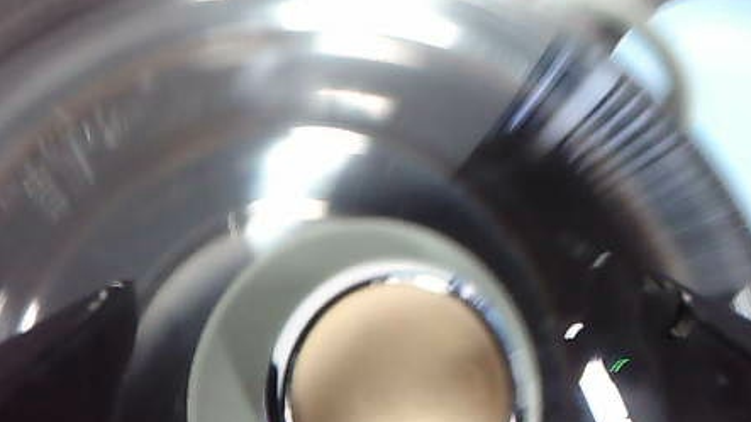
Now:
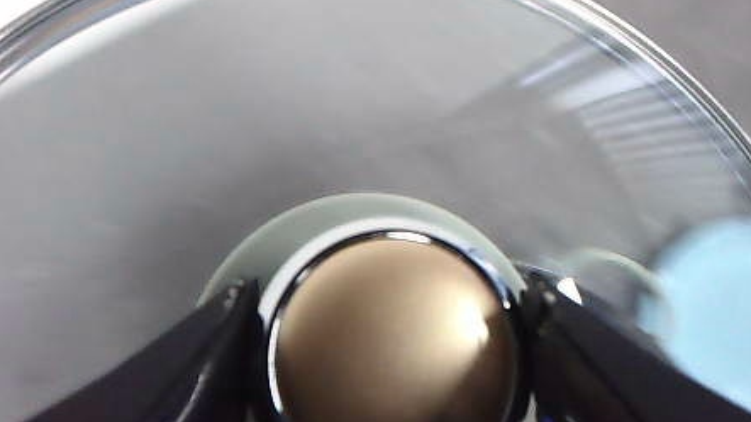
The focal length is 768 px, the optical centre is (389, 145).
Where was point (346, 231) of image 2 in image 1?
moved
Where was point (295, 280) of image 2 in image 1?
moved
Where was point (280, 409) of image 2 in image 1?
moved
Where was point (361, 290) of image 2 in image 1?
moved
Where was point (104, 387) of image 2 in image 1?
on the gripper
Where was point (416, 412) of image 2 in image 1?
moved
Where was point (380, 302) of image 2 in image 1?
moved
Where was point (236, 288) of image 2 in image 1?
on the gripper
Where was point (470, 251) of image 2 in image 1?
moved
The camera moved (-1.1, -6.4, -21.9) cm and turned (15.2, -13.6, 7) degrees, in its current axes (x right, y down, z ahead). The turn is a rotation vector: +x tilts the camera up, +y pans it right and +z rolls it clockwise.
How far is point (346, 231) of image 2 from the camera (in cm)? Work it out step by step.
Match in image 1: it moved, so can't triangulate
Depth by eye ≈ 11.7 cm
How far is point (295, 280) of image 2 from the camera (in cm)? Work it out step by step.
Match in image 1: it moved, so can't triangulate
Depth by eye ≈ 11.3 cm
